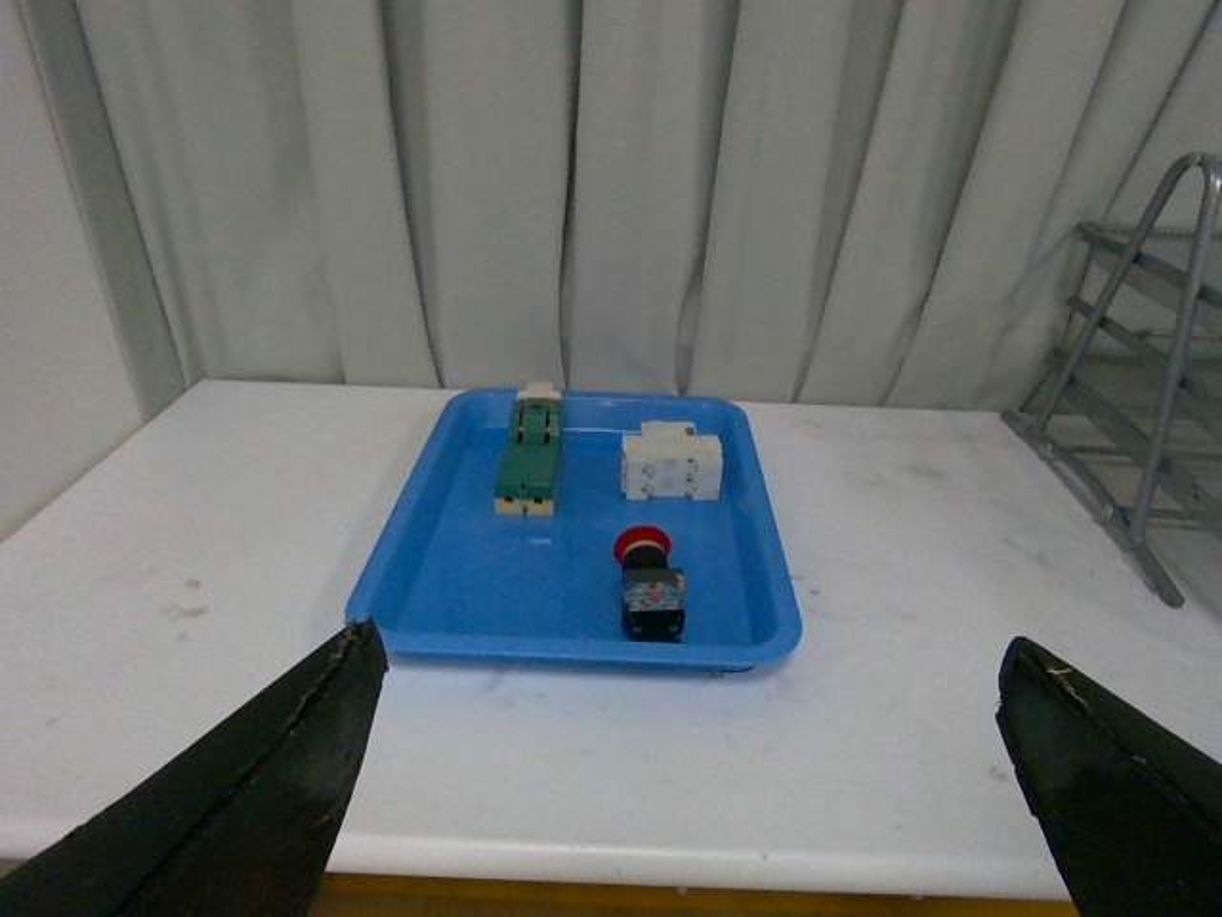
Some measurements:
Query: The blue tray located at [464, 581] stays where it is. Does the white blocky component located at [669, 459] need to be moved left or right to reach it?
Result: left
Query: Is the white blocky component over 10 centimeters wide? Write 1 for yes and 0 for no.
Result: 0
